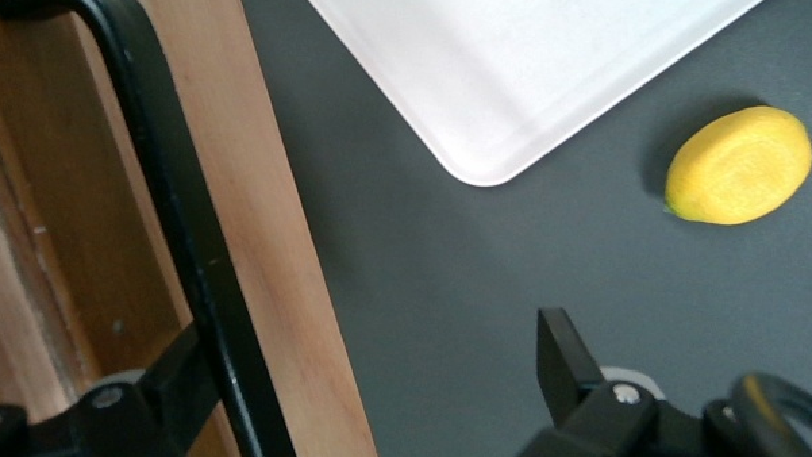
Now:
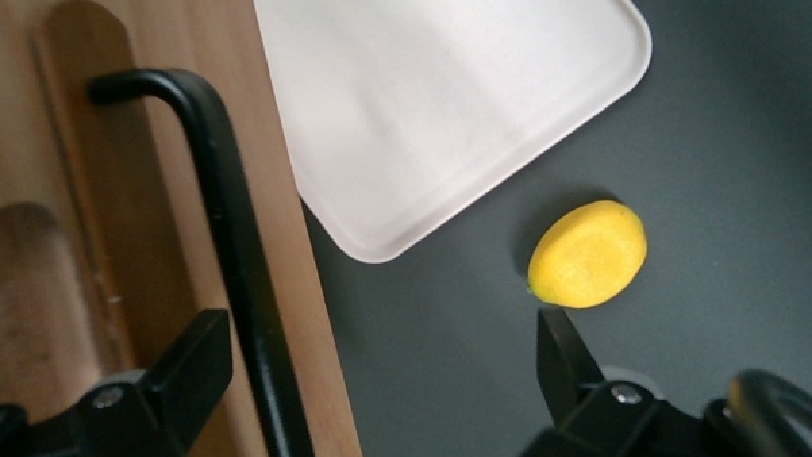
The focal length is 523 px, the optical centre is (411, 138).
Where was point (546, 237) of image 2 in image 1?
[685, 150]
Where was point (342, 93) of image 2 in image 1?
[449, 2]
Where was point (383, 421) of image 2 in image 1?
[493, 349]
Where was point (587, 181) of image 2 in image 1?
[733, 87]
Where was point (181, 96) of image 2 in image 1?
moved
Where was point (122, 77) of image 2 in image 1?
moved
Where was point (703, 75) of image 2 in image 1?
out of view
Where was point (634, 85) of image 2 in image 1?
out of view
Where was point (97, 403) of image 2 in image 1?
on the gripper
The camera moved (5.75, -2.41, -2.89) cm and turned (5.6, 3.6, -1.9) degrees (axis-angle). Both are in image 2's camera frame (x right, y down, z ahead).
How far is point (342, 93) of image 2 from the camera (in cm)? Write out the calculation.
Same point in image 1: (449, 2)
Lens distortion: small
Without the rotation = (449, 2) rotated by (-5.6, -3.6, 1.9) degrees = (419, 56)
Shift in x = 419 - 342 = 77 px
Pixels from centre = 419 - 411 = 8 px
Depth = (focal length * move right - pixels from centre * move ahead) / shift = (523 * 5.75 - 8 * (-2.89)) / 77 = (3007.25 - (-23.12)) / 77 = 3030.37 / 77 = 39.4 cm
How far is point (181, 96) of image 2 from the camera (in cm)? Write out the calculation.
Same point in image 1: it moved, so can't triangulate
Depth by eye ≈ 13.5 cm
